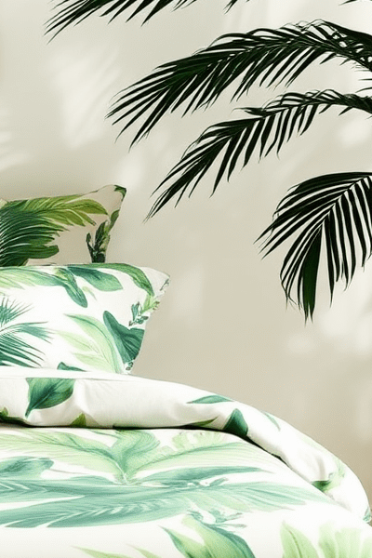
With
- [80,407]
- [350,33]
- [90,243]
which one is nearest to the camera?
[80,407]

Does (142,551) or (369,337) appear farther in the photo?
(369,337)

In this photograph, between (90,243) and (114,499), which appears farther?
(90,243)

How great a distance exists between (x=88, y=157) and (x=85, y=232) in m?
0.29

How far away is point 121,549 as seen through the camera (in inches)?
58.7

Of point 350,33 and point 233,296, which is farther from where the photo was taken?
point 233,296

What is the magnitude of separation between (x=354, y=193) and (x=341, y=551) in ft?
4.20

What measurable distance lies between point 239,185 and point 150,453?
56.5 inches

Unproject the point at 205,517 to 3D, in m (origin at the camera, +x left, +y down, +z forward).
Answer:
(-0.02, 0.30, 1.57)

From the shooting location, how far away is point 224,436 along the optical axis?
2063 millimetres

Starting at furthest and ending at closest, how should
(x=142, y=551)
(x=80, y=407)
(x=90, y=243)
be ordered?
(x=90, y=243), (x=80, y=407), (x=142, y=551)

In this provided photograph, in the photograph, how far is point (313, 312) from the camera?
10.5ft

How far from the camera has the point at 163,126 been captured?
3.25 m

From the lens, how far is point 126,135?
3.24m

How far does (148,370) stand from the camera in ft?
10.8

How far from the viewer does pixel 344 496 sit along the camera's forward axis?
210cm

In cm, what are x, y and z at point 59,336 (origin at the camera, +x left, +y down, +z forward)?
(26, 12, 252)

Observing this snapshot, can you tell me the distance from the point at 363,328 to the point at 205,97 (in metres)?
0.90

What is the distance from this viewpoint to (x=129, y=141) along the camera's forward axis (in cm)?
324

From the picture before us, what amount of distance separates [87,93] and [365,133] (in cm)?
74

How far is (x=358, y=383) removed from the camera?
3.33 meters

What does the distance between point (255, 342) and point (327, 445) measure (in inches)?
13.6

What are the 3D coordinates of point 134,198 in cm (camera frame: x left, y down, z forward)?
(14, -21, 326)
